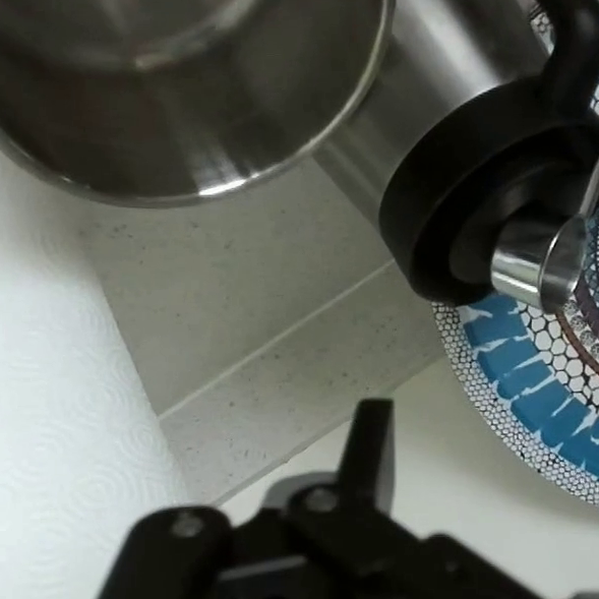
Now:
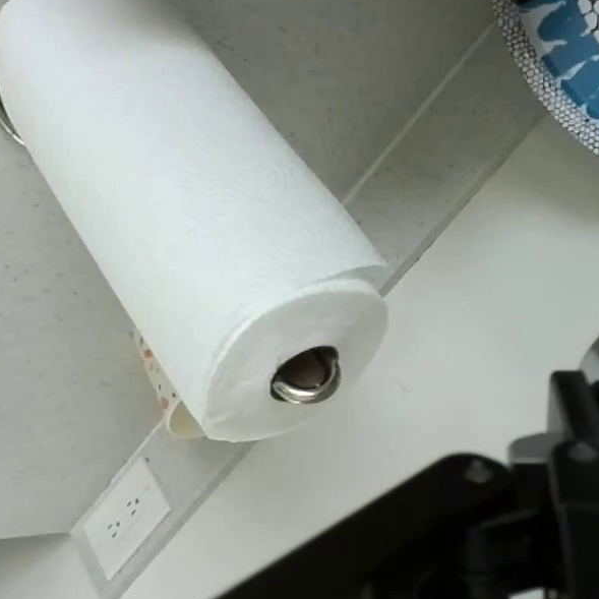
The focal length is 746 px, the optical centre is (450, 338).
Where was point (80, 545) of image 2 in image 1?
out of view
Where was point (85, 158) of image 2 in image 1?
out of view
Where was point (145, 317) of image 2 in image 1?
out of view
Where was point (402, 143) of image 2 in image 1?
[298, 334]
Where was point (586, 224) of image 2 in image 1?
[470, 480]
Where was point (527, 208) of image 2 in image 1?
[414, 444]
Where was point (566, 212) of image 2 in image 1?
[453, 460]
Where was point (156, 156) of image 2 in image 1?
out of view
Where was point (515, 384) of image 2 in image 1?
out of view
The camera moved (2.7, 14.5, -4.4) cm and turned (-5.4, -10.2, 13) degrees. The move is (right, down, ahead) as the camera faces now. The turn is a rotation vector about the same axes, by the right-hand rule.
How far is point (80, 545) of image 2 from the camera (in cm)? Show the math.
Same point in image 1: out of view, so can't triangulate
Depth by eye ≈ 87.3 cm
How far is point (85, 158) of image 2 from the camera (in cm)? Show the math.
Same point in image 1: out of view, so can't triangulate
Depth by eye ≈ 40.6 cm
